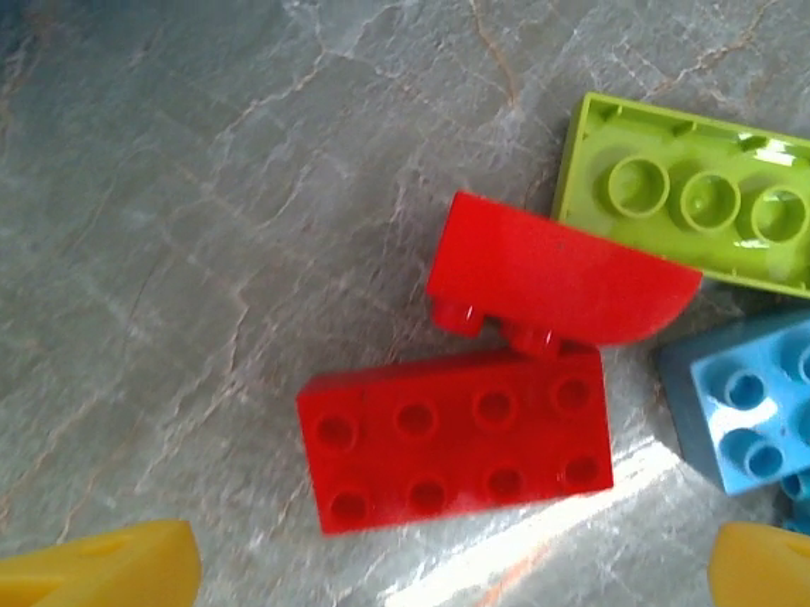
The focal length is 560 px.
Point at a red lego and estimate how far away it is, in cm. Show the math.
Location: (472, 432)
Edges: (308, 457), (606, 412)
Size in the image = sqrt((606 - 308)**2 + (457 - 412)**2) = 301 px
Actual size ~ 6.2 cm
Distance from the camera = focal length * actual size / size in the image = 560 * 6.2 / 301 = 11.5 cm
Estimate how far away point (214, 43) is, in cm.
12.0
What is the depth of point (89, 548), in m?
0.079
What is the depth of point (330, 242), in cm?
12.7
